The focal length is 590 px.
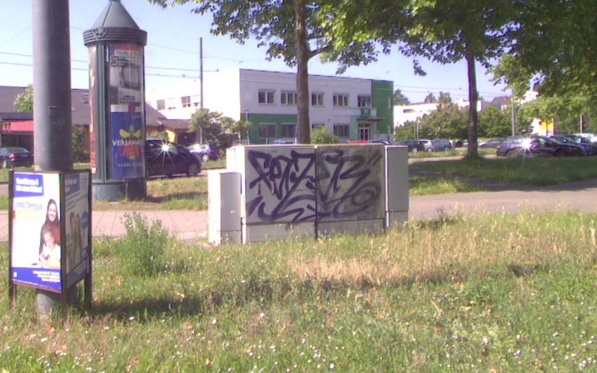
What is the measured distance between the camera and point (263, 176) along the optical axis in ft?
28.2

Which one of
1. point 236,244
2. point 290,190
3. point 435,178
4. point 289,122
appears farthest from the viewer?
point 289,122

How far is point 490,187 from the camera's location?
1910 centimetres

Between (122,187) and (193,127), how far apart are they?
37.4 m

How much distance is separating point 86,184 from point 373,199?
18.0ft

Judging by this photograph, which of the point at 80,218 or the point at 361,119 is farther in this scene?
the point at 361,119

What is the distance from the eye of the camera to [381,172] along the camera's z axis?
31.0 ft

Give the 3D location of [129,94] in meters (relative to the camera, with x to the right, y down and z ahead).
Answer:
(-4.40, -2.31, 14.86)

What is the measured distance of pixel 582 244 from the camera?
7.72 meters

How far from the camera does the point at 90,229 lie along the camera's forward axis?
4.83 metres

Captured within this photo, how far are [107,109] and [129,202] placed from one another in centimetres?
243

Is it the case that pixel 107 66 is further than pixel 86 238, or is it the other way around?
pixel 107 66

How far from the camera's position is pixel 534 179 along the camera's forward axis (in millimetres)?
19703

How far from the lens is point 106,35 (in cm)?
1441

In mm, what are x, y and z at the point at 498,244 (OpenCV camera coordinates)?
(2544, 711, 8272)

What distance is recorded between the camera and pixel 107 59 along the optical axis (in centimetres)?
1448

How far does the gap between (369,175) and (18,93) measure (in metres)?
56.2

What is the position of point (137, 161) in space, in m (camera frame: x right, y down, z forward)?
(-4.26, -0.62, 15.15)

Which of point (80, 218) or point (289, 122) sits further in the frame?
point (289, 122)

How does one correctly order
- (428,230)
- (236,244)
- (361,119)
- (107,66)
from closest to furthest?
(236,244)
(428,230)
(107,66)
(361,119)

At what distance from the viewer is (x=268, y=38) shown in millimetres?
23985

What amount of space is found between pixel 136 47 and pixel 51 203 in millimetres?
11586

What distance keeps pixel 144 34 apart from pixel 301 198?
331 inches
